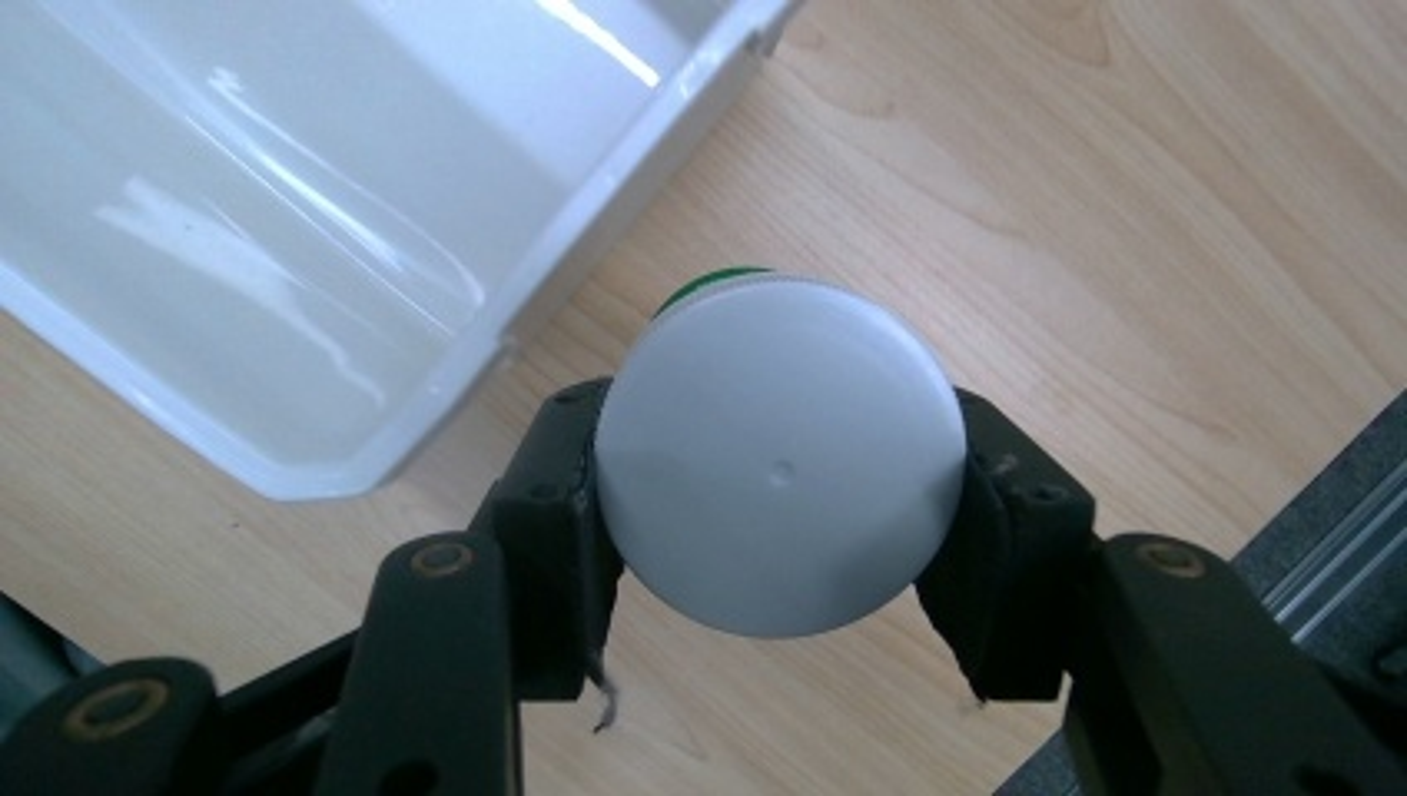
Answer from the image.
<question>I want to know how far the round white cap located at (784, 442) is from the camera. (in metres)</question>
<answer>0.082</answer>
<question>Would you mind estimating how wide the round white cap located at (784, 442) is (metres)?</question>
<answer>0.042</answer>
